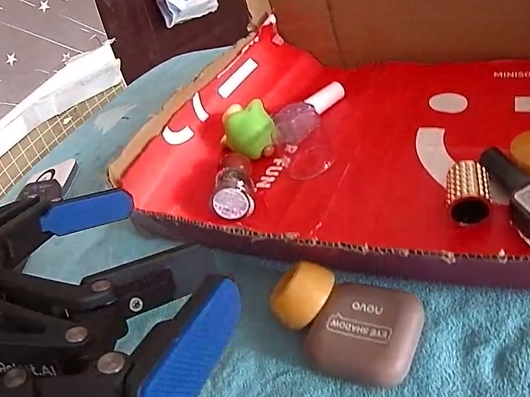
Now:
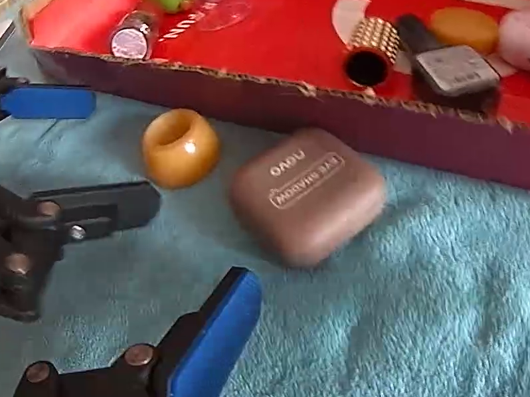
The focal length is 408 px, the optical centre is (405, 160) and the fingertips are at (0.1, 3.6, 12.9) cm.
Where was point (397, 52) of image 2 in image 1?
[490, 188]
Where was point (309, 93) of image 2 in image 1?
[450, 260]
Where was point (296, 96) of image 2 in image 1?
[439, 262]
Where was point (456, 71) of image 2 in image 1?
out of view
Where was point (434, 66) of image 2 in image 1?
out of view
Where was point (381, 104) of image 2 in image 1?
[510, 261]
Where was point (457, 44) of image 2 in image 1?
out of view
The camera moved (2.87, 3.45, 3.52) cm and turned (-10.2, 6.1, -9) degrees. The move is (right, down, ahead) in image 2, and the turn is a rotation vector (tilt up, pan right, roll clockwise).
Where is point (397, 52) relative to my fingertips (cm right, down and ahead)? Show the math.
Same point in image 1: (490, 188)
Lens distortion: small
Without the rotation = (490, 188) rotated by (10.2, -6.1, 9) degrees = (446, 125)
Shift in y = 125 - 52 = 73 px
Pixels from centre = 125 - 160 = -35 px
Depth = (focal length * move down - pixels from centre * move ahead) / shift = (408 * 3.45 - (-35) * 3.52) / 73 = (1407.6 - (-123.2)) / 73 = 1530.8 / 73 = 21.0 cm
Right of the camera = (x - centre x) * depth / focal length = (397 - 405) * 21.0 / 408 = -0.4 cm
Down from the camera = (y - centre y) * depth / focal length = (52 - 160) * 21.0 / 408 = -5.6 cm
Offset = (right, down, depth) - fingertips = (-0.4, -5.6, 21.0) - (0.1, 3.6, 12.9) = (-0.5, -9.2, 8.1) cm
Would the fingertips close on that exact spot? no
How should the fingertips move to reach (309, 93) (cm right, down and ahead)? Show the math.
Same point in image 1: (450, 260)
Lens distortion: small
Without the rotation = (450, 260) rotated by (10.2, -6.1, 9) degrees = (396, 188)
Shift in y = 188 - 93 = 95 px
Pixels from centre = 188 - 160 = 28 px
Depth = (focal length * move down - pixels from centre * move ahead) / shift = (408 * 3.45 - 28 * 3.52) / 95 = (1407.6 - 98.56) / 95 = 1309.04 / 95 = 13.8 cm
Right of the camera: about -3.4 cm
Down from the camera: about -2.3 cm
Offset = (right, down, depth) - fingertips = (-3.4, -2.3, 13.8) - (0.1, 3.6, 12.9) = (-3.5, -5.9, 0.9) cm
Would the fingertips close on that exact spot? no
